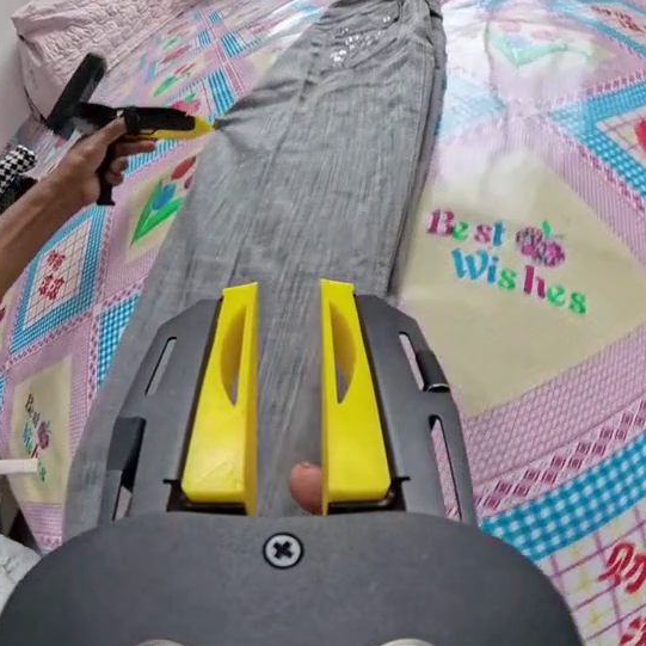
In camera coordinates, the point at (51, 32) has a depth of 72.6 cm.
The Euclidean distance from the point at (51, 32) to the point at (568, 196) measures 169.0 cm.
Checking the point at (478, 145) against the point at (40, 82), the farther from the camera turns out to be the point at (40, 82).
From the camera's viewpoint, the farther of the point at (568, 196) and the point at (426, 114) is the point at (426, 114).
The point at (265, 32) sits 54.4 cm from the camera.
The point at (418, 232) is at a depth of 25.2 cm.
